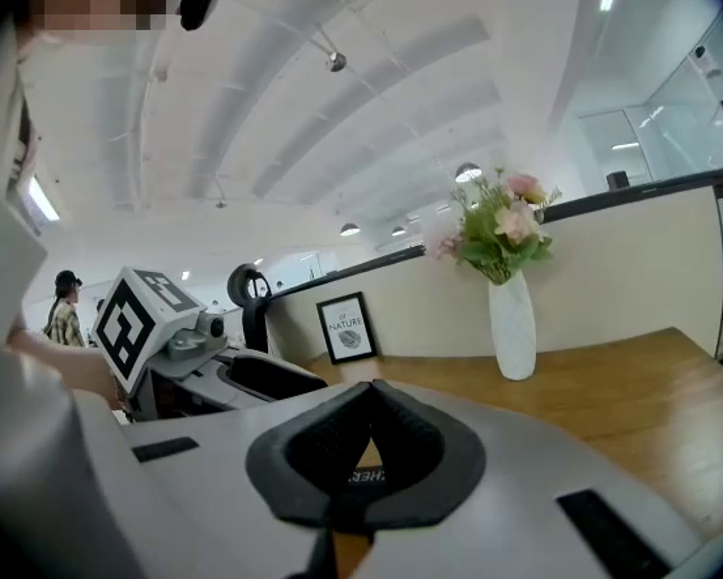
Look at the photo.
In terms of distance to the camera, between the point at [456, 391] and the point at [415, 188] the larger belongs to the point at [415, 188].
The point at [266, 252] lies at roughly four hundred sixty centimetres from the camera.
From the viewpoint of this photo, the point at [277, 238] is four hundred seventy-five centimetres away.
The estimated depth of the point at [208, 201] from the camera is three hundred fifty-seven centimetres.
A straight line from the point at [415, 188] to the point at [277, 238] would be four hundred centimetres long.
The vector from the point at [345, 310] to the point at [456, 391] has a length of thirty-nine centimetres.
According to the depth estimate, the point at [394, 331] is fifty-five centimetres from the camera.
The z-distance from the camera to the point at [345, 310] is sixty-one centimetres.
